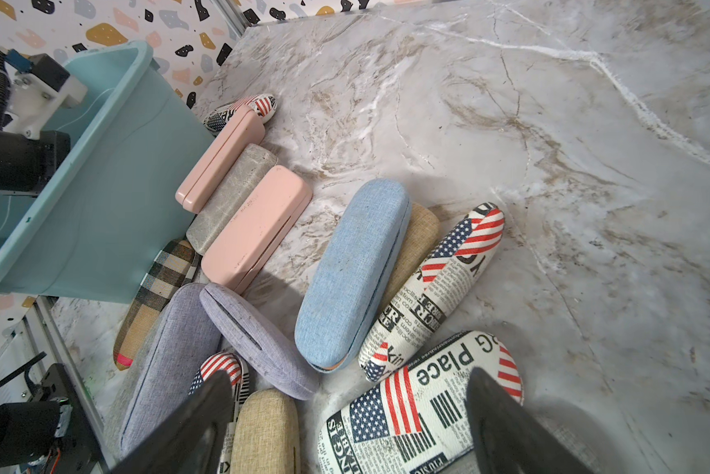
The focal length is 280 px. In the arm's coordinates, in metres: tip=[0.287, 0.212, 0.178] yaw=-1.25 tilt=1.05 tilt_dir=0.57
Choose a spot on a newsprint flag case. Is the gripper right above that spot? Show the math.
Newsprint flag case: at (412, 411)
Going straight down, the gripper lands at: (419, 393)
Gap right in the image ~ -0.008 m
Gap up in the image ~ -0.011 m
Image right, in the arm's axes = (cos(yaw), sin(yaw)) = (cos(-1.25), sin(-1.25)) = (0.315, -0.949)
Image up, in the arm's axes = (-sin(yaw), cos(yaw)) = (0.949, 0.315)
Move = gap right * image right + gap up * image up = -0.008 * (0.315, -0.949) + (-0.011) * (0.949, 0.315) = (-0.013, 0.004) m
Target = tip + move = (0.287, 0.212) + (-0.013, 0.004) = (0.274, 0.216) m
Distance to move = sqrt((-0.013)**2 + 0.004**2) = 0.014 m
Lined up (within 0.02 m)? 0.014 < 0.02, so yes
